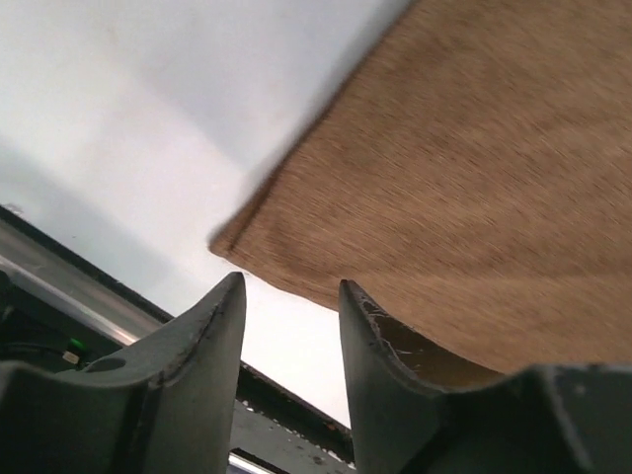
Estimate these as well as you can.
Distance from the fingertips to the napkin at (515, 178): 11.8 centimetres.
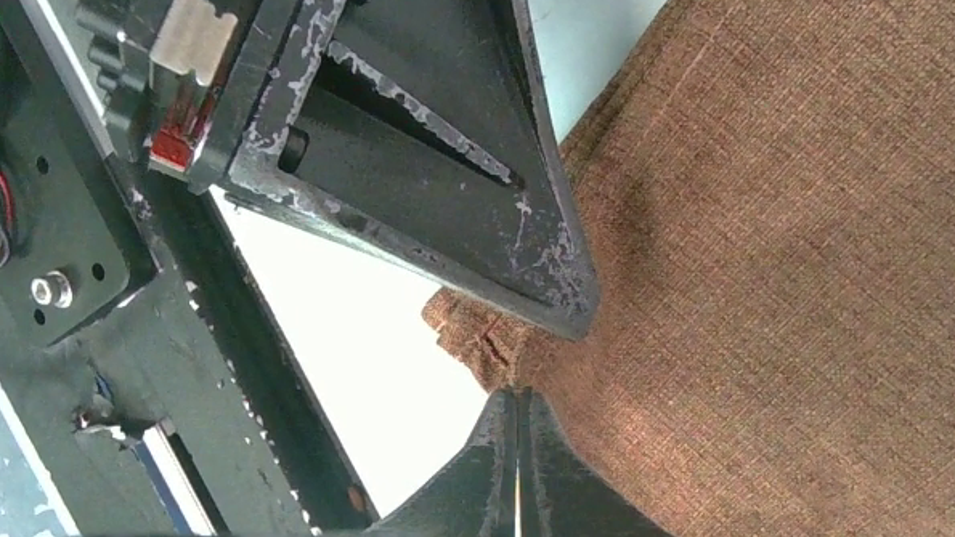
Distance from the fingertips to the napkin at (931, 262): 9.4 centimetres.
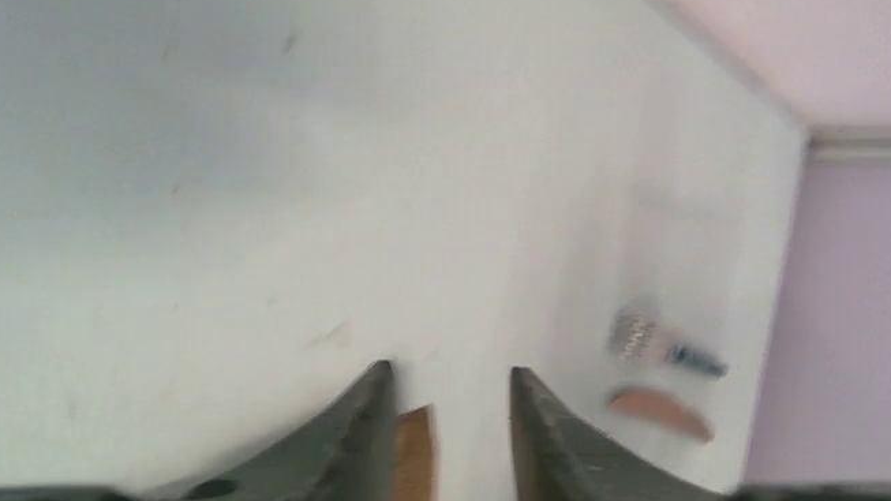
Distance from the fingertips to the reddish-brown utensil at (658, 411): 31.6 centimetres.
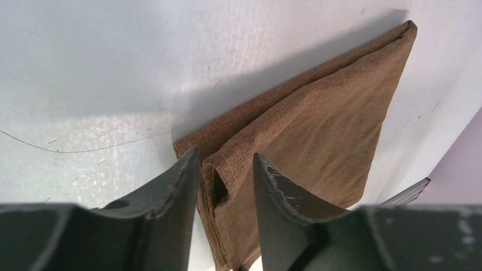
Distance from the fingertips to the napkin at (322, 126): 13.1 centimetres.
